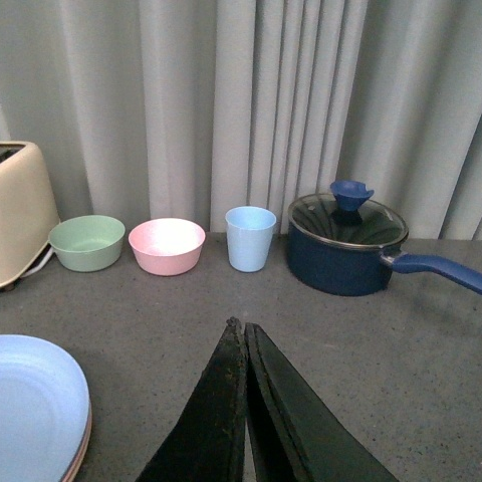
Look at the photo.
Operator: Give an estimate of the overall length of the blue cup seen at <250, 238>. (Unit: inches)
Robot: 4.2
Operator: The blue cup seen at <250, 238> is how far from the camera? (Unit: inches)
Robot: 22.6
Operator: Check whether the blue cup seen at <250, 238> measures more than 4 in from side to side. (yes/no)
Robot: no
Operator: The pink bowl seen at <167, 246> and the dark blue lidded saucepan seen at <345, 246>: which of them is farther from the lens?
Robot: pink bowl
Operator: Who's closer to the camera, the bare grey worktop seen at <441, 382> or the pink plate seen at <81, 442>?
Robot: pink plate
